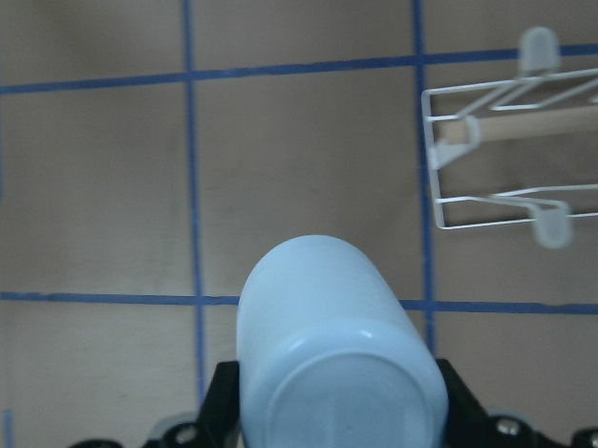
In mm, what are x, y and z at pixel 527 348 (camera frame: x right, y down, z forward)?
(217, 118, 417)

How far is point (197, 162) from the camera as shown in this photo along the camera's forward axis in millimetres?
472

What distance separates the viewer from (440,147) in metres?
0.423

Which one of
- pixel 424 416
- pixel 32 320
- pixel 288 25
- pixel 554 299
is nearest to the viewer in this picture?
pixel 424 416

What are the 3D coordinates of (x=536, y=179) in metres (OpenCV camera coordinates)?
(0.222, -0.042, 0.410)

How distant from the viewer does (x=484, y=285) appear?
1.386 feet

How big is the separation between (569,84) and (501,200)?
0.121 metres

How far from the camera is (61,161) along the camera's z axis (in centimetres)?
50.2

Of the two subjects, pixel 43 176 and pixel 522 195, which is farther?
pixel 43 176

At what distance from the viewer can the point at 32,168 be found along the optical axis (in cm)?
50.9

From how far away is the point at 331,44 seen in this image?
0.442 meters

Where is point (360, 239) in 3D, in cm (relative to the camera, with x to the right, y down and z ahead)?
(6.2, 1.5, 44.3)

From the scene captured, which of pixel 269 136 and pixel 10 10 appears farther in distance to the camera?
pixel 10 10

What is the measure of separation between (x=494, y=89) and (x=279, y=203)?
0.771 feet

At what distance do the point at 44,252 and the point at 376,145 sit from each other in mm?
394

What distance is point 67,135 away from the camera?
49.9 cm

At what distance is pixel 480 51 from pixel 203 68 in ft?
0.914

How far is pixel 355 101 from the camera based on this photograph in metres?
0.440

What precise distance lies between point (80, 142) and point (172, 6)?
0.182 metres

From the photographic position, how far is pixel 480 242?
1.383 ft

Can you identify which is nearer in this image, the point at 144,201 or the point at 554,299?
the point at 554,299

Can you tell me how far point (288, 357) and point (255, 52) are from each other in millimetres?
401

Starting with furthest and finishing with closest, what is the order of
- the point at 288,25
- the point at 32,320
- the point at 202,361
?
1. the point at 32,320
2. the point at 202,361
3. the point at 288,25
